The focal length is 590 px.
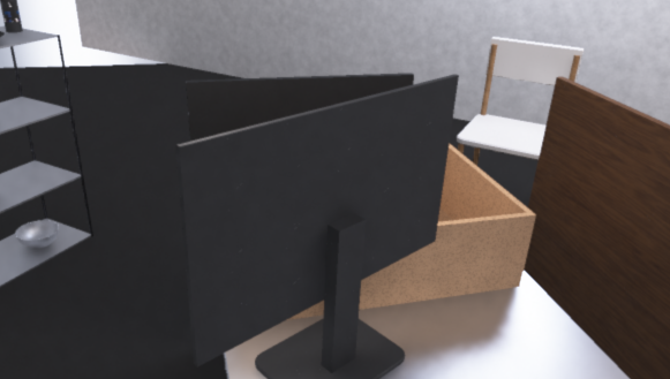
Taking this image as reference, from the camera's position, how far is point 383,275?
1106mm

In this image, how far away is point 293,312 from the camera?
2.865 ft

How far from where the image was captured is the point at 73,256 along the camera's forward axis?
2.51 m

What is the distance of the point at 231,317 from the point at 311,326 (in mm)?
303

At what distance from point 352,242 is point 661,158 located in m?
0.78

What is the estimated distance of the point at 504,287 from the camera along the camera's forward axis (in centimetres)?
120.9

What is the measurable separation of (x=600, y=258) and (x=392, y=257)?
0.71m

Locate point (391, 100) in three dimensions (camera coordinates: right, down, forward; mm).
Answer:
(82, -129, 858)

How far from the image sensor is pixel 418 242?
1.05 meters

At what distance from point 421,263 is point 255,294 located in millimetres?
420

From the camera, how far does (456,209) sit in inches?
56.58

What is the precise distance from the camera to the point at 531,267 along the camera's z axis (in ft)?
5.73

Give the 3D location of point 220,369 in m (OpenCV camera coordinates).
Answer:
(-0.383, 0.603, 1.950)

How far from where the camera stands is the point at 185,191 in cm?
65.9

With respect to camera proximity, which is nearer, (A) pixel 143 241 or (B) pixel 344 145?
(B) pixel 344 145

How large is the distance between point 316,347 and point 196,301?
1.122ft

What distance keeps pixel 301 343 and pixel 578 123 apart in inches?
36.79

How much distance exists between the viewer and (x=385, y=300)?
1.13 metres

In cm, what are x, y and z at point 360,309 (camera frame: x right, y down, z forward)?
(4.9, 23.1, 112.7)
